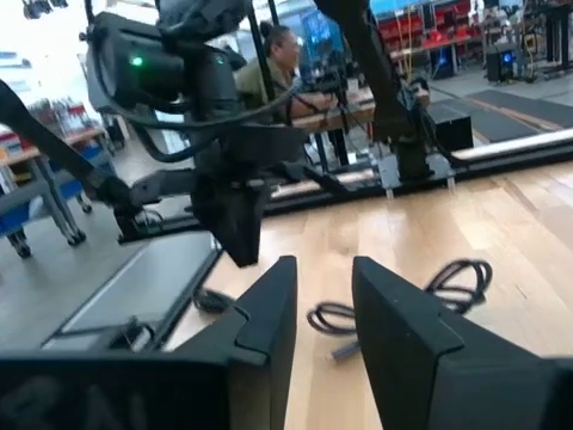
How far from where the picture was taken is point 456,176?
684 mm

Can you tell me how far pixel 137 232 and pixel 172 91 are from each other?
0.556 m

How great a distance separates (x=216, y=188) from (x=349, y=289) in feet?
0.719

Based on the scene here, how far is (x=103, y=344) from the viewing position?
37.6 centimetres

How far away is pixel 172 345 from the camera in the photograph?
449 millimetres

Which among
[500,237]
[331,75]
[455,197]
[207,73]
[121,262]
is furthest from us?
[121,262]

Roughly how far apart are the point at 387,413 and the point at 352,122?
1.949m

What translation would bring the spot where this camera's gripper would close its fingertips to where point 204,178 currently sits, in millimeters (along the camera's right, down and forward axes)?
(-81, -49, 221)

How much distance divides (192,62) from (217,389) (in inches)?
13.51

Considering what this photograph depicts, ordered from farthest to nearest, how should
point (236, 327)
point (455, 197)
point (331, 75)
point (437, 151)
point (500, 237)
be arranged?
point (331, 75)
point (437, 151)
point (455, 197)
point (500, 237)
point (236, 327)

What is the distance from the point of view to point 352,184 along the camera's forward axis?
0.753 meters

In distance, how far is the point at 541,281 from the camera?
0.384m

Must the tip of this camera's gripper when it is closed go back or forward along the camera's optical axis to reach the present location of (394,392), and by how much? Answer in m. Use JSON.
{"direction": "back", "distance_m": 0.033}

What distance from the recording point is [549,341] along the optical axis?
310 millimetres

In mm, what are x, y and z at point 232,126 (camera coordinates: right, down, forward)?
(-46, -74, 319)

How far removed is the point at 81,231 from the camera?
381.7cm

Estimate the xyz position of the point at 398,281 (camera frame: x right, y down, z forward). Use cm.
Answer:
(2.6, 1.6, 9.1)

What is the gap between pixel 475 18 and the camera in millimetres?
4777

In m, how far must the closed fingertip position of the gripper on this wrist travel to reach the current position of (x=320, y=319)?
0.303

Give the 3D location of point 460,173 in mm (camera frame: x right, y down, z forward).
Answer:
(312, -74, 683)

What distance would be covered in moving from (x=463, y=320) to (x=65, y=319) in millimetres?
2535

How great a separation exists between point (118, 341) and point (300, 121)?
177.6 cm

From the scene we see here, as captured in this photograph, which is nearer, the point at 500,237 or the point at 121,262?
the point at 500,237

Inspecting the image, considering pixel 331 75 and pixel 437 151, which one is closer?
pixel 437 151

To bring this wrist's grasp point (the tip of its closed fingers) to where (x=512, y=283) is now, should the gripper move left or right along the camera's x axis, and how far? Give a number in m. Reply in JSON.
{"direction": "right", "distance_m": 0.223}

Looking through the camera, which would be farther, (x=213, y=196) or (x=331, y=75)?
(x=331, y=75)

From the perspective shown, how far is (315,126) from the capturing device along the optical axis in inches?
77.65
